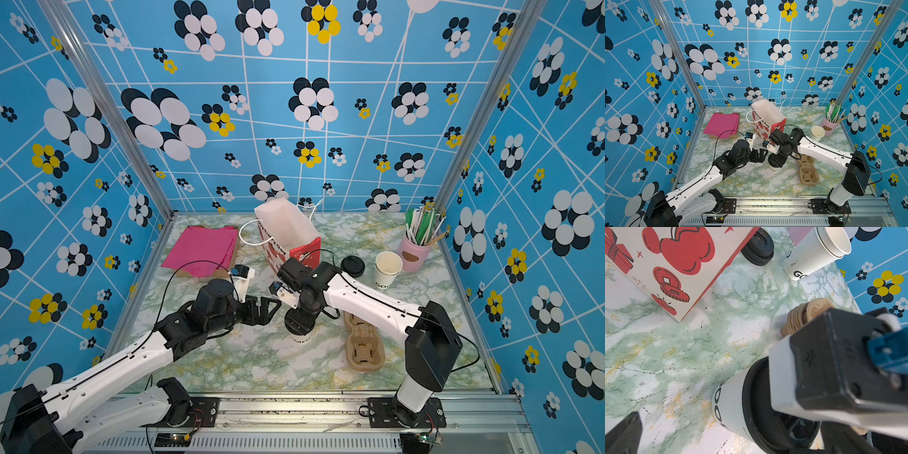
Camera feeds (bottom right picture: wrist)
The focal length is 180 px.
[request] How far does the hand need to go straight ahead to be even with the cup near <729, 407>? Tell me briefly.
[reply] To be level with the cup near <729, 407>, the gripper must still advance 7.5 centimetres.
